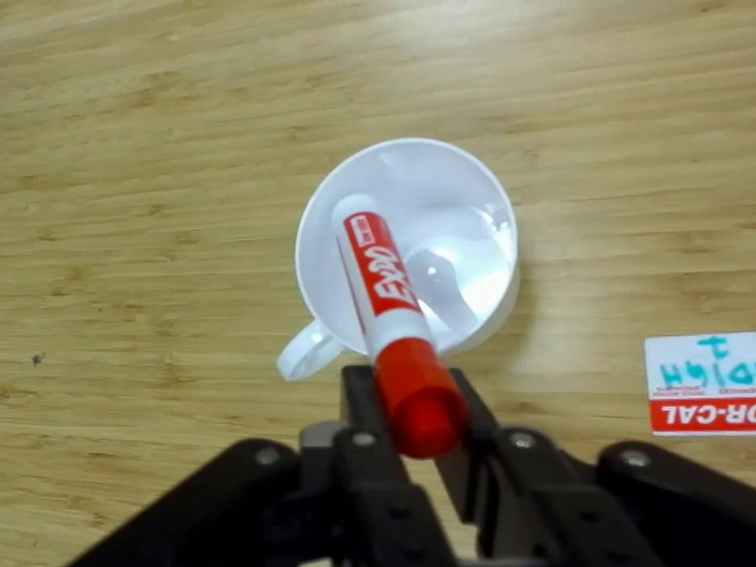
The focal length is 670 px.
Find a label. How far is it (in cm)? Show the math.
Location: (729, 383)
Edge pixels: (726, 332), (731, 435)
Apparent size = sqrt((731 - 726)**2 + (435 - 332)**2) = 103 px
Real size ~ 3.9 cm
Distance = focal length * real size / apparent size = 670 * 3.9 / 103 = 25.4 cm
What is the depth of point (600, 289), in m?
0.28
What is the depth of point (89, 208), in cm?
37.5
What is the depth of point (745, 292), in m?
0.26
